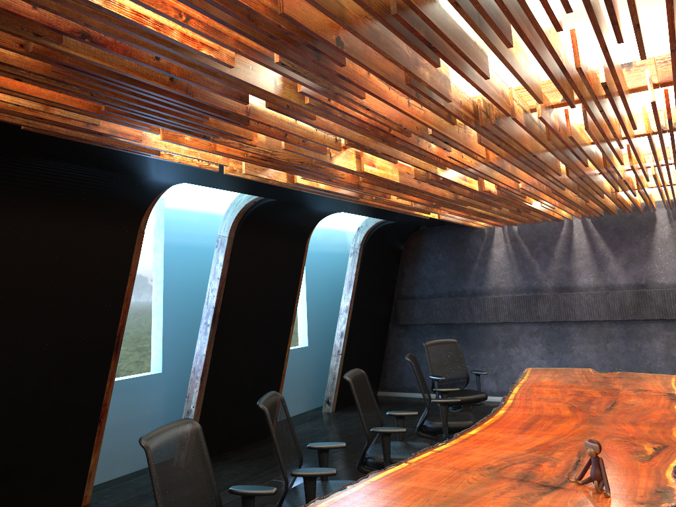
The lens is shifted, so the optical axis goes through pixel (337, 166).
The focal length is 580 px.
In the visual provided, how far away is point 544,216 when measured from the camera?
9393 millimetres

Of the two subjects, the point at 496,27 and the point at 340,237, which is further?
the point at 340,237

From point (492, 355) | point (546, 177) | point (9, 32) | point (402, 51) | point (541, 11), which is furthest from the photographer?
point (492, 355)

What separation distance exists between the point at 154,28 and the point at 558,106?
2.85m

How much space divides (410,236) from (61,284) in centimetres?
711

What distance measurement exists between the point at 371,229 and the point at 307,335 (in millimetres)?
2218

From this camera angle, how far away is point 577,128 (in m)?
4.43

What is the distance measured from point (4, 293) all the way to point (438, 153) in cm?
372

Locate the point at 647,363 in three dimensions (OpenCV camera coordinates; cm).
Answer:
(471, 299, 880)

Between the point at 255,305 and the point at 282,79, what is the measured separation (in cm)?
512

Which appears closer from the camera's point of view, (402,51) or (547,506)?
(402,51)

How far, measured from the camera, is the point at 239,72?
107 inches

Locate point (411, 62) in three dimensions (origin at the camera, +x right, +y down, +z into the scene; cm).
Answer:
(35, -50, 276)

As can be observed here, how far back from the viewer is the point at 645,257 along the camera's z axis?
905cm

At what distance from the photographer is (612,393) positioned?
18.7 ft

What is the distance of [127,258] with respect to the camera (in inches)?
227

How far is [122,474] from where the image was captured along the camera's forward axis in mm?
6623

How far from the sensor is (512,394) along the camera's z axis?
19.4ft

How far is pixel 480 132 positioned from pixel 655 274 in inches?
263

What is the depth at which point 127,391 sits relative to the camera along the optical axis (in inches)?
269

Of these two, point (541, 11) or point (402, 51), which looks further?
point (402, 51)

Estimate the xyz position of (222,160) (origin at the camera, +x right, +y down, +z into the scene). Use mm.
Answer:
(-880, -45, 4425)

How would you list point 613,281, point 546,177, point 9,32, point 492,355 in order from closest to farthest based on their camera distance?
point 9,32 < point 546,177 < point 613,281 < point 492,355
